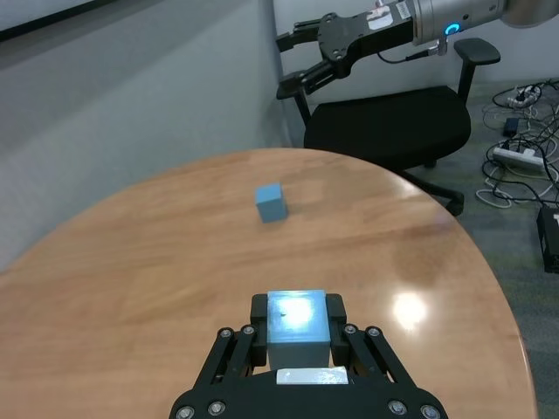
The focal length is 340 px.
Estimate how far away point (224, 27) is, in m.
1.003
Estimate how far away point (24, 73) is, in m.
0.498
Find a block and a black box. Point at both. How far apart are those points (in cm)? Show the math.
Block: pixel (268, 196), depth: about 38.2 cm
Black box: pixel (548, 217), depth: about 113.1 cm
Difference in the image plane: about 91.7 cm
Depth difference = 113.1 - 38.2 = 74.9 cm
Distance = sqrt(difference in the image plane^2 + depth difference^2) = sqrt(91.7^2 + 74.9^2) = 118.4 cm
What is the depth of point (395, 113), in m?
1.208
